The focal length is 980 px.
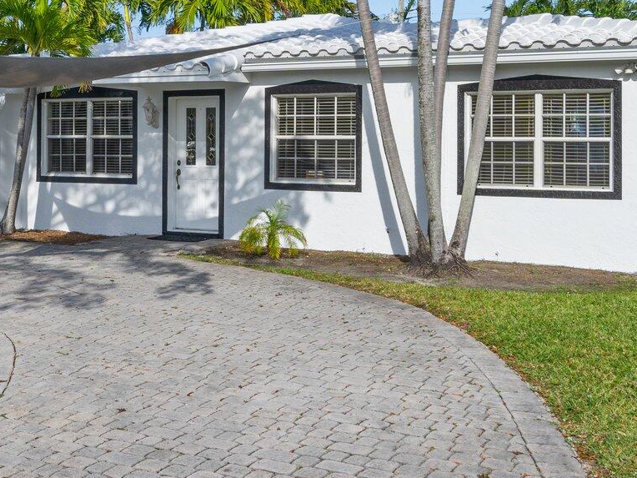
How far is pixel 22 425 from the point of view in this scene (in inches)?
217

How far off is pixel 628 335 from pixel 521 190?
4103 millimetres

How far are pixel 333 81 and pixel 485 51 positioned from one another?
97.9 inches

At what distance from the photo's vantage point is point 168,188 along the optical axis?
14.4 meters

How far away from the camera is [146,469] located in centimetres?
493

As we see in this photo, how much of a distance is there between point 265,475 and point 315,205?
8424mm

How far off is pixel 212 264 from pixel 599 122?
4.77 m

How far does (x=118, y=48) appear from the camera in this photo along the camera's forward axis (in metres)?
15.5

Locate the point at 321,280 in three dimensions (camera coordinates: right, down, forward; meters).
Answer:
(0.01, 0.44, 10.90)

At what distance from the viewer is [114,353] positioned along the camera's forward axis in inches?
288

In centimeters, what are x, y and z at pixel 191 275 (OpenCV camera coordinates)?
(-144, 40, 1100)

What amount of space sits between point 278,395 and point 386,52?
6.74 m

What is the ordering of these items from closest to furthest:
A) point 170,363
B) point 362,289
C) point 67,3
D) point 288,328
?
point 170,363 → point 288,328 → point 362,289 → point 67,3

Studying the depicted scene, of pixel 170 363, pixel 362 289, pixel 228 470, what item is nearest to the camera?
pixel 228 470

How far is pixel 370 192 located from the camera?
12.9m

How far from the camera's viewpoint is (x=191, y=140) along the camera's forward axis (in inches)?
560

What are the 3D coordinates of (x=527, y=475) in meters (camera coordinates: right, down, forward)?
(1.00, 1.14, 5.11)

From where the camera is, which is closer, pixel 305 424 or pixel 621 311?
pixel 305 424

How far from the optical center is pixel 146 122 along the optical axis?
14.3m

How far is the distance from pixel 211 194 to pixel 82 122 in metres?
2.49

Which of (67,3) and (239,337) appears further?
(67,3)

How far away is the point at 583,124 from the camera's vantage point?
11668 mm

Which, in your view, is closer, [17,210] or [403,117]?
[403,117]
